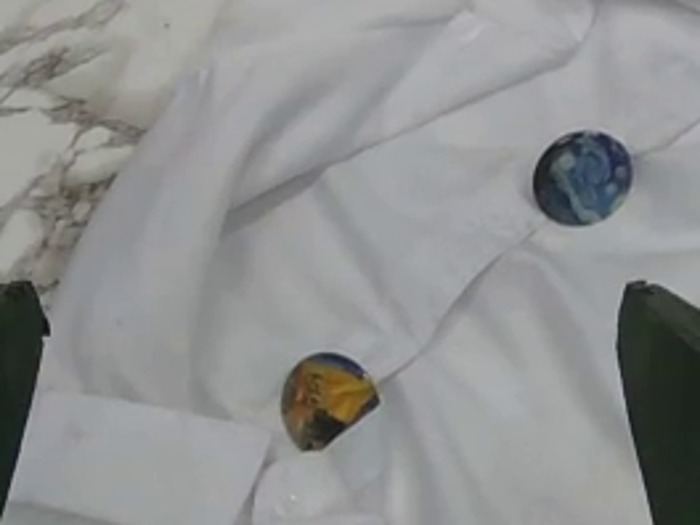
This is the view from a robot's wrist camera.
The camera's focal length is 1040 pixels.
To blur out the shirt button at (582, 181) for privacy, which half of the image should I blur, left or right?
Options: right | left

right

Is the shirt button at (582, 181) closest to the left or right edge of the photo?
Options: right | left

right

